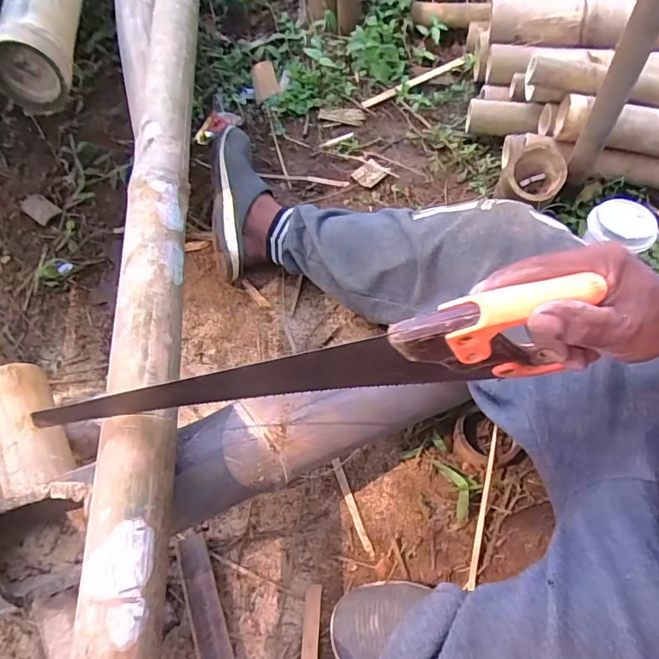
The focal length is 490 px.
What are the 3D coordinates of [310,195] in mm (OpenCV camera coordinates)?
(-33, -238, 878)

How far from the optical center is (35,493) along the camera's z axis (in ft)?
1.525

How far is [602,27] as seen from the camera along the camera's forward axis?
2.693ft

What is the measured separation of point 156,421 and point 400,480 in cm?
31.8

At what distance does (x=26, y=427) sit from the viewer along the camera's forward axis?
0.560 m

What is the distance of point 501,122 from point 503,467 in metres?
0.603

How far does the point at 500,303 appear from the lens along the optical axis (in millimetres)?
320

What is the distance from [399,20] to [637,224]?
25.10 inches

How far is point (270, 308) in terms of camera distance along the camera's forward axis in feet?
2.471

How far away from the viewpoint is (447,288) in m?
0.555

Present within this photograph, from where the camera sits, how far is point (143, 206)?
1.746 feet

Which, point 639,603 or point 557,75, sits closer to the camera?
point 639,603

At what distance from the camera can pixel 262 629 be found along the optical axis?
532 millimetres

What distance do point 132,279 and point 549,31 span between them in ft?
2.641

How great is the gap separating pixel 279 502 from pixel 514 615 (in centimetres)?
41.5

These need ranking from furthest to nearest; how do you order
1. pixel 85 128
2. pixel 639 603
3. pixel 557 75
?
pixel 85 128 → pixel 557 75 → pixel 639 603

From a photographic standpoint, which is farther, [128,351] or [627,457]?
[128,351]

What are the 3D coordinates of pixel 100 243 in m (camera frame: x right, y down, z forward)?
(-0.382, -0.143, 0.842)

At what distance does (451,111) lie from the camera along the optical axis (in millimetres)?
941

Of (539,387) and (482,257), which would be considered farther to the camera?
(482,257)

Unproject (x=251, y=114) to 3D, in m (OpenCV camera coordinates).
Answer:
(-0.151, -0.420, 0.979)

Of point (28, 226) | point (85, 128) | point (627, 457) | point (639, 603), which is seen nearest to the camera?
point (639, 603)

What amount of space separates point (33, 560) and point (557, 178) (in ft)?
2.583
